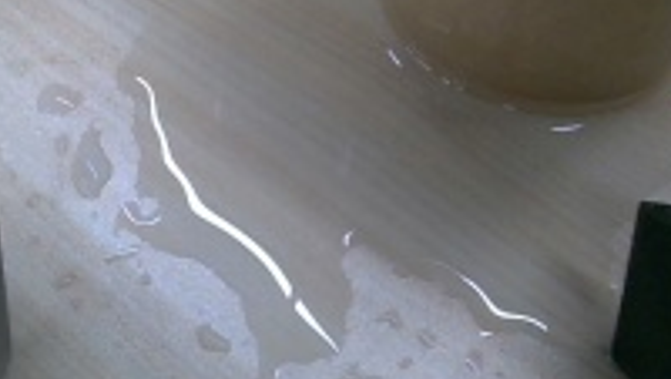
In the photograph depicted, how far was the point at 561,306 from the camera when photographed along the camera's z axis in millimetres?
108

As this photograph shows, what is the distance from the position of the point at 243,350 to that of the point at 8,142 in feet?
0.167

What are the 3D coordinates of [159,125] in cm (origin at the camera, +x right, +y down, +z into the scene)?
(-2.9, -1.0, 11.6)

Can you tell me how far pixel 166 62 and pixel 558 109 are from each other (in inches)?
2.58

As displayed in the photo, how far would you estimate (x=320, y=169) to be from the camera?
115mm

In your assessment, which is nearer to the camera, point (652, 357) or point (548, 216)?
point (652, 357)

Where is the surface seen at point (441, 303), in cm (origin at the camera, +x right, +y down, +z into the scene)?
(1.5, 1.6, 10.6)

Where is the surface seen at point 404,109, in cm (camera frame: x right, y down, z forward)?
(1.1, -1.3, 12.2)

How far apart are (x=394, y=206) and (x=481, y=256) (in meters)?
0.015

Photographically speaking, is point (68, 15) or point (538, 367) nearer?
point (538, 367)

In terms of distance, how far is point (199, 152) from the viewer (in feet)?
0.374

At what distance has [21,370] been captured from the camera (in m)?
0.095

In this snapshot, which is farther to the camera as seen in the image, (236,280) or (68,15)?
(68,15)

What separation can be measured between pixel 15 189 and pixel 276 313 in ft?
0.147

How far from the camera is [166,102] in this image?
0.387 feet

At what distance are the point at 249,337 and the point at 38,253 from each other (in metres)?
0.034

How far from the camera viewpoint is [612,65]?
11.3 cm

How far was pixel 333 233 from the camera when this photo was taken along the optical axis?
0.110 meters

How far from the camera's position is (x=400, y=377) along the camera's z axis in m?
0.100

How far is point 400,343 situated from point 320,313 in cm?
1.2

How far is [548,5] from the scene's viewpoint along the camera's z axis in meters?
0.101
